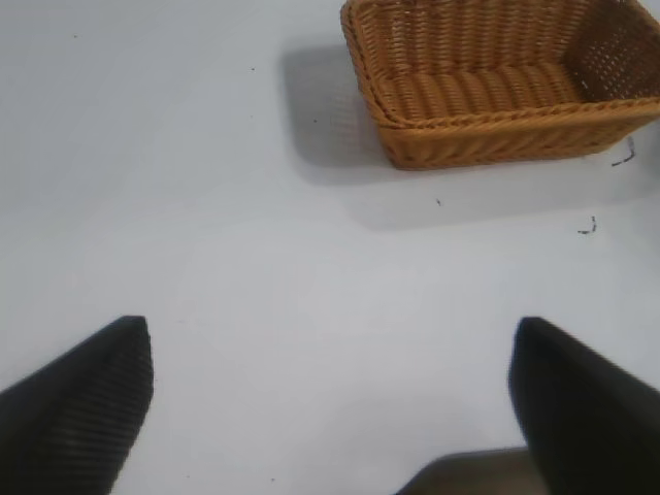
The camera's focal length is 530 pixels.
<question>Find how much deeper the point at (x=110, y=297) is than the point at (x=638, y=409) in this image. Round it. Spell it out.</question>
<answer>twenty-nine centimetres</answer>
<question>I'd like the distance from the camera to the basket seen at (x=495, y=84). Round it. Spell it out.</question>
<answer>fifty centimetres</answer>
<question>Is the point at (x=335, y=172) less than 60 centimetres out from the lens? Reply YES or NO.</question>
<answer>YES</answer>
